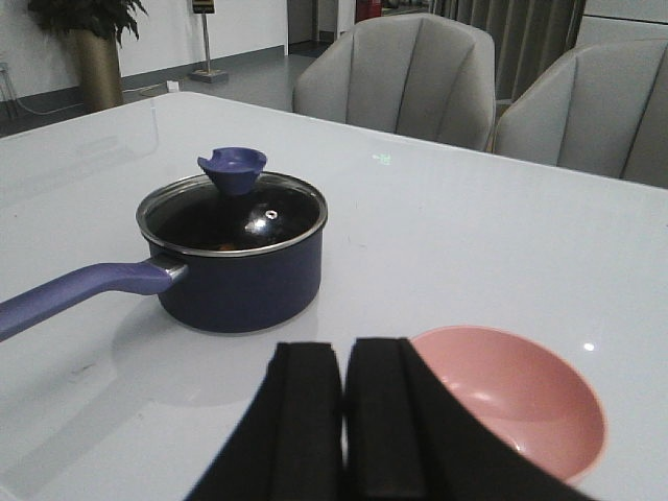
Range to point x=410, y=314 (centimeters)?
Roughly 48.9 centimeters from the viewpoint.
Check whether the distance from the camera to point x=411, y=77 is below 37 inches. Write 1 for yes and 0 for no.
0
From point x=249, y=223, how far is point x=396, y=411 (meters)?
It's about 0.372 meters.
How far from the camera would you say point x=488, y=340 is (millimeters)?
That's 382 millimeters.
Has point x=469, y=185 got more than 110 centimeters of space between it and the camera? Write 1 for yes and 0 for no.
0
